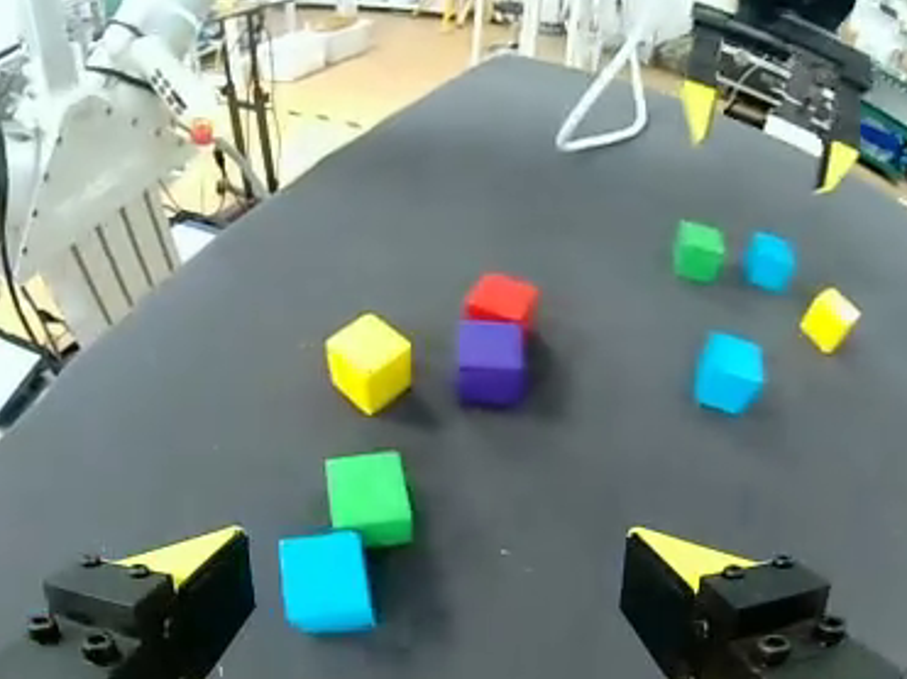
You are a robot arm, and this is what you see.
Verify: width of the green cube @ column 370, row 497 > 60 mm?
no
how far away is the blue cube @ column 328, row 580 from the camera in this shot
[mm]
167 mm
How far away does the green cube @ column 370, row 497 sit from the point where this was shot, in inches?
8 in
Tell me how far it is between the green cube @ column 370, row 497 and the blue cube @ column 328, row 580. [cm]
4 cm
